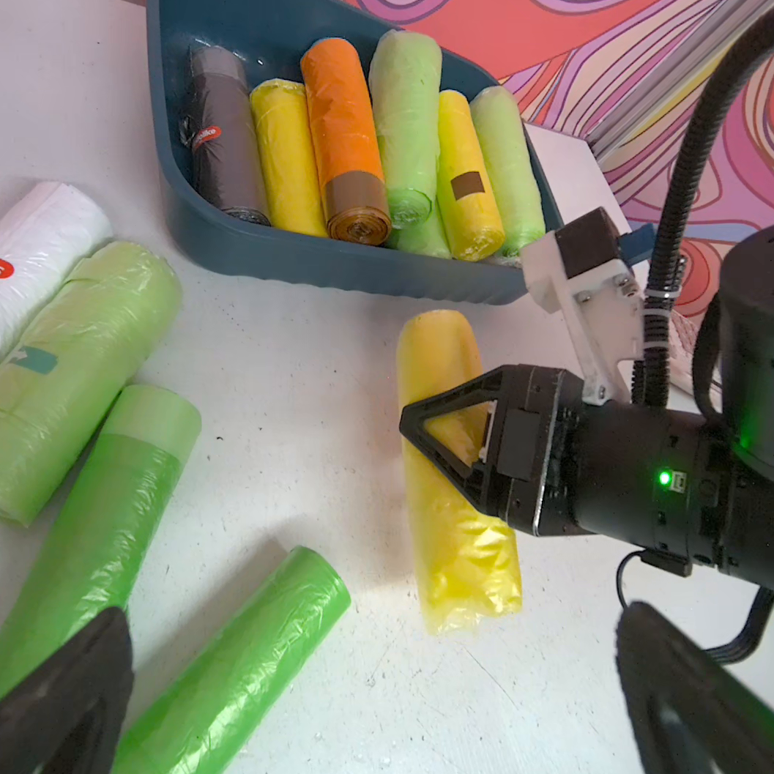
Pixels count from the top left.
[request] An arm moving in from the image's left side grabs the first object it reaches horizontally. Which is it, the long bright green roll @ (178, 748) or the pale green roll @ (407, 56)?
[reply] the long bright green roll
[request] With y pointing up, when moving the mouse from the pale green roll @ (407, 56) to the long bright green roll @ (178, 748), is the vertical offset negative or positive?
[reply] negative
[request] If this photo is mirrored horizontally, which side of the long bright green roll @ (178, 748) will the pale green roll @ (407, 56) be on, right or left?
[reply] left
